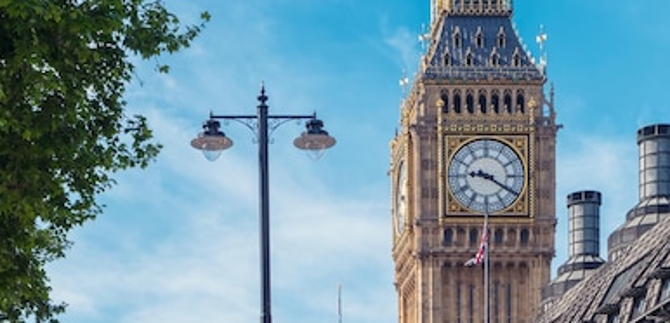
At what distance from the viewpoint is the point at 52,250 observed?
42304 mm

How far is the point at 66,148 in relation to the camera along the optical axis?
2797 centimetres

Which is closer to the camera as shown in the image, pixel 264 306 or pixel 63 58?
pixel 63 58

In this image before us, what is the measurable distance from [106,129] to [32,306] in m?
10.1

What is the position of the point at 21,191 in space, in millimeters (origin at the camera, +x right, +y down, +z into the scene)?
(-3839, 373, 27801)

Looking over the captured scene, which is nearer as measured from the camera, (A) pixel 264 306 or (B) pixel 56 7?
(B) pixel 56 7

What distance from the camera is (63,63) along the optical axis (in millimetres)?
27183

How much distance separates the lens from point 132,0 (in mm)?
29168

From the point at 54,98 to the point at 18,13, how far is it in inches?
110

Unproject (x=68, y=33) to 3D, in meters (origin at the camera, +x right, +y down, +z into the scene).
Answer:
(-3.14, -1.51, 26.78)

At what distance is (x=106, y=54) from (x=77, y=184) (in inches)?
68.0

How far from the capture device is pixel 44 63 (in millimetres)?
27440

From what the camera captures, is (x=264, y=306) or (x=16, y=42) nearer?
(x=16, y=42)

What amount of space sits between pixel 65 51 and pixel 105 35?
2.88 feet

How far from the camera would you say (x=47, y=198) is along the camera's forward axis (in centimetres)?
2996

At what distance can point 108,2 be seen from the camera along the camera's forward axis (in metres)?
27.4

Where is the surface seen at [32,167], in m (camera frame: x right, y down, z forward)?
(-3.71, 0.07, 27.76)

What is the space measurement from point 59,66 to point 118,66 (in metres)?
2.34

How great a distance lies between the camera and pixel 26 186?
1095 inches

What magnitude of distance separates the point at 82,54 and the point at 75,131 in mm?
1467

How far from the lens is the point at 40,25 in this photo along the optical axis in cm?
2632
